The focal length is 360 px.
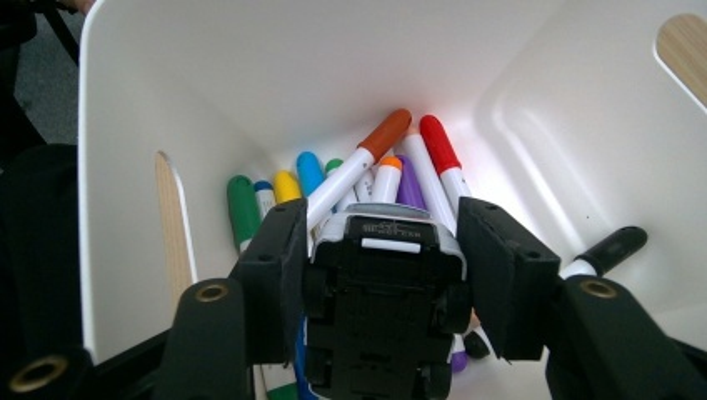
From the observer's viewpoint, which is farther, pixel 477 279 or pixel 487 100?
pixel 487 100

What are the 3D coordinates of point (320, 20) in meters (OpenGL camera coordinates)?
(-0.015, 0.085, -0.172)

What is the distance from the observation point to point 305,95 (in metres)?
0.212

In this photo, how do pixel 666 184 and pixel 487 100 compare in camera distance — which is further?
pixel 487 100

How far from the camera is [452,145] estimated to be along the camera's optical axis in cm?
26.6

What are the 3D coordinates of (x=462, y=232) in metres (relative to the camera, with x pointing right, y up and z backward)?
(0.031, -0.009, -0.101)

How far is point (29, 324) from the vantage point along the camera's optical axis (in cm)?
24.3

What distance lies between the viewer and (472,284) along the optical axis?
9.2 cm

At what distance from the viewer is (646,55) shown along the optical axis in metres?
0.192

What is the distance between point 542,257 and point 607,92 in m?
0.197

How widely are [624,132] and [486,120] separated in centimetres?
8.7

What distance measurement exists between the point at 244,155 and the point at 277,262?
172 millimetres

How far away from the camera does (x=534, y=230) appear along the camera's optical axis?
9.44 inches

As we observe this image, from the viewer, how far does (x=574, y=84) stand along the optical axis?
228 millimetres

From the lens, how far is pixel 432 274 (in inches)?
3.57

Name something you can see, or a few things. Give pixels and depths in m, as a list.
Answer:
- markers (367,167): 0.230 m
- bin wall (250,75): 0.186 m

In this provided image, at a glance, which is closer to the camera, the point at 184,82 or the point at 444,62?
the point at 184,82

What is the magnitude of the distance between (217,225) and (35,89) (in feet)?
4.449
